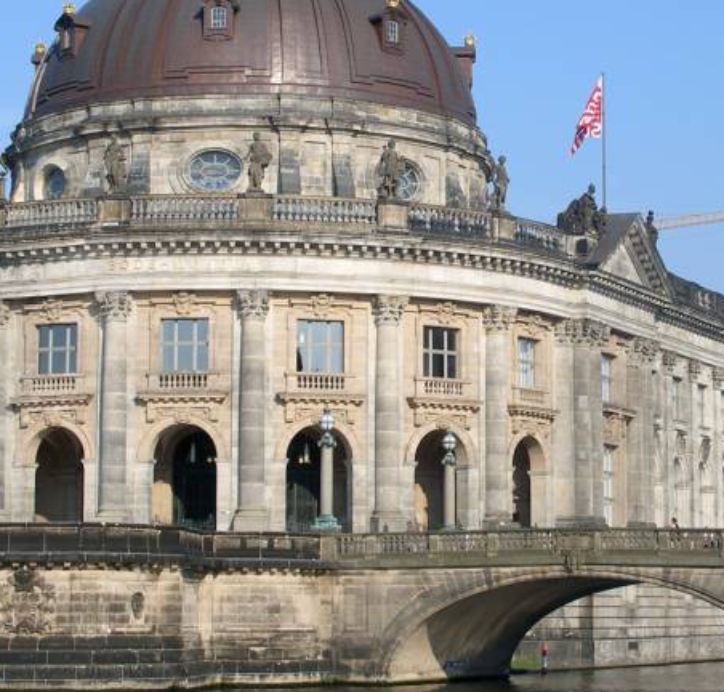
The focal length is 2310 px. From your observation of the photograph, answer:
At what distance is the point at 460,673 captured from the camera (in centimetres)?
7713

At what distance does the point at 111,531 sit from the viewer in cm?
6635

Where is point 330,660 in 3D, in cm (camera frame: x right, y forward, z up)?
(-98, 7248, -985)

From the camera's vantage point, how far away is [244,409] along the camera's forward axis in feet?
262

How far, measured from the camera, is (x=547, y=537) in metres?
71.2

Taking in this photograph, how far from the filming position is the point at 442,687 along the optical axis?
73.3 metres

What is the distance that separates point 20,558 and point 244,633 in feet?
28.0

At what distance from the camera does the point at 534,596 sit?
7632cm

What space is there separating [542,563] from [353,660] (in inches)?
271

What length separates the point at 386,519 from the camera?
80075mm

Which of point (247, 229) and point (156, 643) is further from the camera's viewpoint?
point (247, 229)

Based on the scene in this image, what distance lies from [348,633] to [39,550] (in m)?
11.5

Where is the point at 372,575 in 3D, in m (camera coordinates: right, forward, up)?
(0.32, 72.58, -7.21)

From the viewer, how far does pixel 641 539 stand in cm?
7033

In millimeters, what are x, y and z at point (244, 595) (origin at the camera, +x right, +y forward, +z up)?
(-3622, 71143, -7661)

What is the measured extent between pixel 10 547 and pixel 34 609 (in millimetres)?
1972

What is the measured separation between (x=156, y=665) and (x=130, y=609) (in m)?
1.80

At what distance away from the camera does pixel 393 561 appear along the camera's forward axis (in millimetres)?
72211

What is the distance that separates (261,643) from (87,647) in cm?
747
